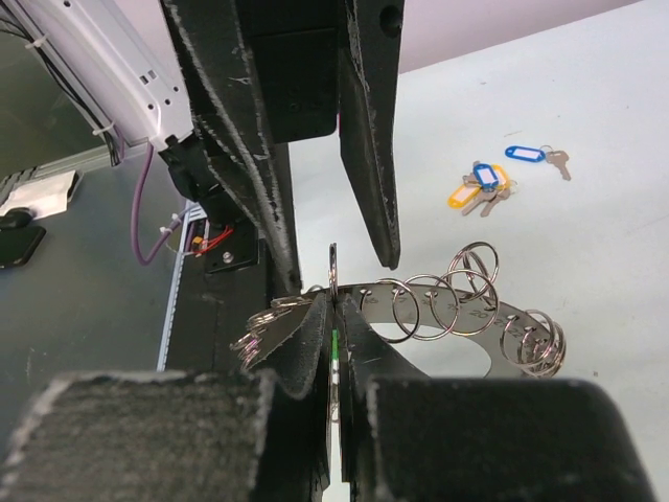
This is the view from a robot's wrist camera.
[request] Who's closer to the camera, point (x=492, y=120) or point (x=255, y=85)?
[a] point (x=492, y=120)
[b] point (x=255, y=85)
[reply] b
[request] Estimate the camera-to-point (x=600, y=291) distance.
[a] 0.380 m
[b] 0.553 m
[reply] a
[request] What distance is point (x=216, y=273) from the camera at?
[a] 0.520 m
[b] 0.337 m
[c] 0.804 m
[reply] a
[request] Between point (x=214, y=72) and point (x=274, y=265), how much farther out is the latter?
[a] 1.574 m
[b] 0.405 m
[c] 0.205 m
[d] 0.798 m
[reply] b
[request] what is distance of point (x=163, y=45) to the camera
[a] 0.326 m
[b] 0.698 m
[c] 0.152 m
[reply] b
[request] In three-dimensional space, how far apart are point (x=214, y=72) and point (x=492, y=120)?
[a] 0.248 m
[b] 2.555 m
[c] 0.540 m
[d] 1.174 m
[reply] c
